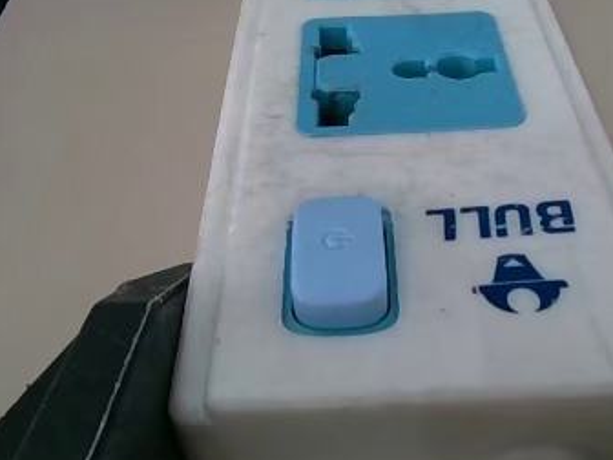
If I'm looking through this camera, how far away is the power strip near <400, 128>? About 10.1 centimetres
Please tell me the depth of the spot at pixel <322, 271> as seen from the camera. About 7.8 centimetres
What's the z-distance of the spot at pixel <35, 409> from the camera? About 6.6 centimetres
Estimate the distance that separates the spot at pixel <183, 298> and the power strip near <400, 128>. About 3.9 centimetres
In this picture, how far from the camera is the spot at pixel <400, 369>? About 7.2 centimetres
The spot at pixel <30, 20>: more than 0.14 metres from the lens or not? Yep
